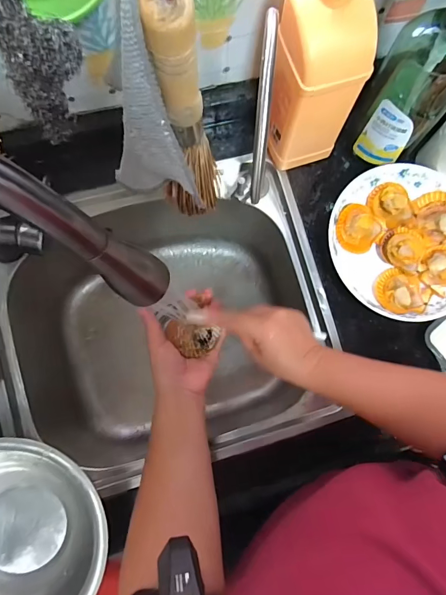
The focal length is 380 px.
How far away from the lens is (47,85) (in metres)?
0.216

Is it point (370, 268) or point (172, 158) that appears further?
point (370, 268)

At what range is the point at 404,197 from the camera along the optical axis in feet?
1.762

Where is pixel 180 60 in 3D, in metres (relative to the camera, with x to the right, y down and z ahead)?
(-0.023, -0.136, 0.232)

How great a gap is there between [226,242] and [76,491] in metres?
0.473

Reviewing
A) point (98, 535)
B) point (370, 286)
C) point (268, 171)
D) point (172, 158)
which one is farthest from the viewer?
point (268, 171)

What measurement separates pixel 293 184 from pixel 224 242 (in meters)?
0.203

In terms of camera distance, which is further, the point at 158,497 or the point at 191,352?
the point at 191,352

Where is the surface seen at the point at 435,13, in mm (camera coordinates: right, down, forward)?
(225, -296, 401)

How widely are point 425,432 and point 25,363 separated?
509 mm

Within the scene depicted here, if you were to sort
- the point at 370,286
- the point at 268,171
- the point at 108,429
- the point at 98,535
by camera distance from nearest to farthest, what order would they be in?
the point at 98,535 → the point at 370,286 → the point at 268,171 → the point at 108,429

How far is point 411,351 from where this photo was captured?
1.726 ft

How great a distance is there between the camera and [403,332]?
0.527m

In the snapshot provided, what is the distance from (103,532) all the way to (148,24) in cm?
46.3

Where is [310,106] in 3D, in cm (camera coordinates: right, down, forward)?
(10.4, -22.0, 45.1)

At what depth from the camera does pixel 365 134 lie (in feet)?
1.707

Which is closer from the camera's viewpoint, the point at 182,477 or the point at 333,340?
the point at 182,477

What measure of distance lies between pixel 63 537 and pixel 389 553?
1.368 feet

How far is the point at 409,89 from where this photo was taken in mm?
455

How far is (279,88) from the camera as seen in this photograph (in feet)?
1.520

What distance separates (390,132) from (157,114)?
36.5 cm

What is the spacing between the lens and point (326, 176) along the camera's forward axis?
1.906ft

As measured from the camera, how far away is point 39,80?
211 mm
